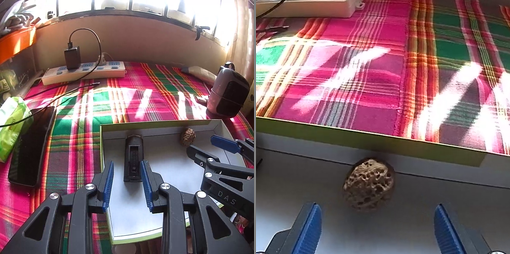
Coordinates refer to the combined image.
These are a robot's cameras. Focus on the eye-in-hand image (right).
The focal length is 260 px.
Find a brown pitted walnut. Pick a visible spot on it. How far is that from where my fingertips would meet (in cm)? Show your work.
Where the fingertips would meet: at (377, 214), depth ≈ 12.9 cm
Brown pitted walnut: at (369, 185), depth ≈ 13.2 cm
Ahead = object depth - fingertip depth = 13.2 - 12.9 = 0.3 cm
Right of the fingertips ≈ -0.4 cm
Down from the fingertips ≈ -1.5 cm
Straight-line distance = √(ahead² + right² + down²) = √(0.3² + (-0.4)² + (-1.5)²) = 1.6 cm
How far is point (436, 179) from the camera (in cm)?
16.0
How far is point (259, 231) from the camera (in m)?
0.140
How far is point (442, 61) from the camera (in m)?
0.241
